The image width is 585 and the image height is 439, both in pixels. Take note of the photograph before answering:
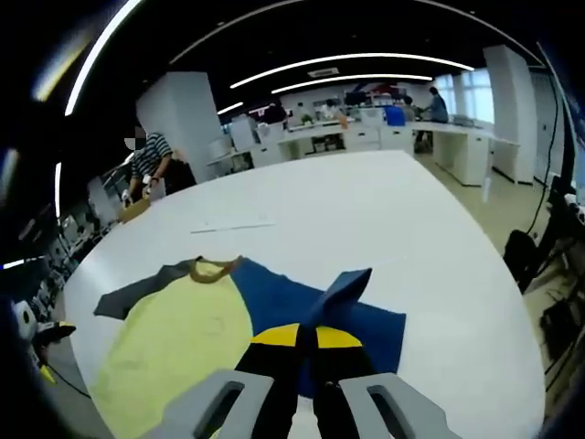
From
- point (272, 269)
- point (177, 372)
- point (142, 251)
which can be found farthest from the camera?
point (142, 251)

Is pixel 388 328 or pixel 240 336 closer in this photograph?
pixel 388 328

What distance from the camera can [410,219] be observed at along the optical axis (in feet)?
1.116

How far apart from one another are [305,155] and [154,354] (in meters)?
4.387

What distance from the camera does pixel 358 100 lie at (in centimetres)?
447.7

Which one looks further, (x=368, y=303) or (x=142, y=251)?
(x=142, y=251)

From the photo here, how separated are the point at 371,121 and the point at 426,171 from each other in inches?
69.90

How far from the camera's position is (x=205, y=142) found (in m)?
2.498

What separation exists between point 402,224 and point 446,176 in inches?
108.83

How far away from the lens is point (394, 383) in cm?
5.0

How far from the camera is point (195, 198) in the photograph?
85.8 cm

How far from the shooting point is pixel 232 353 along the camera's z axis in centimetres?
19.2

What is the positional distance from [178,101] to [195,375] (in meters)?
3.231

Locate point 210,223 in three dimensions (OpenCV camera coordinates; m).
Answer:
(-0.273, -0.036, 0.534)

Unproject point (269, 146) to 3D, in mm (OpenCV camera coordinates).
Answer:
(-397, -1068, 2139)

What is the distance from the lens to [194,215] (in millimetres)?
643

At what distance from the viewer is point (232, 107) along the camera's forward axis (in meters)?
4.608
